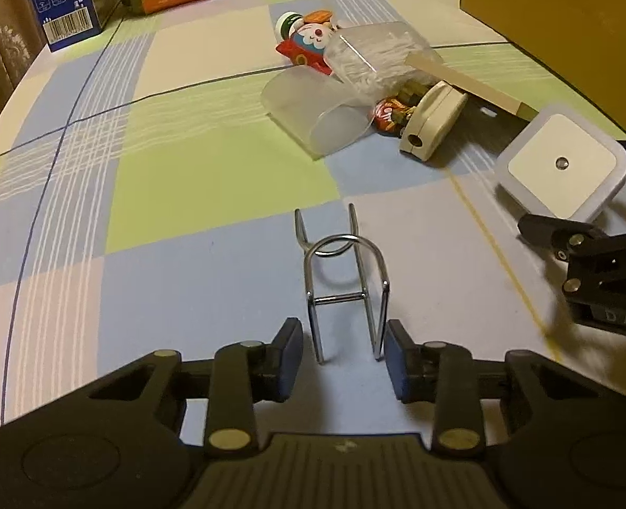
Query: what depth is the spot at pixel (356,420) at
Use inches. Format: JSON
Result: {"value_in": 5.9}
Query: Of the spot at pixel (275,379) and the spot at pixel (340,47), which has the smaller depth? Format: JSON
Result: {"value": "spot at pixel (275,379)"}
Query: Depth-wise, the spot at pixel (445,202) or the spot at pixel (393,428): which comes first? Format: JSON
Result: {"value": "spot at pixel (393,428)"}
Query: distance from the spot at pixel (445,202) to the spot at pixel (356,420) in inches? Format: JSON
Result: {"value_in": 5.1}
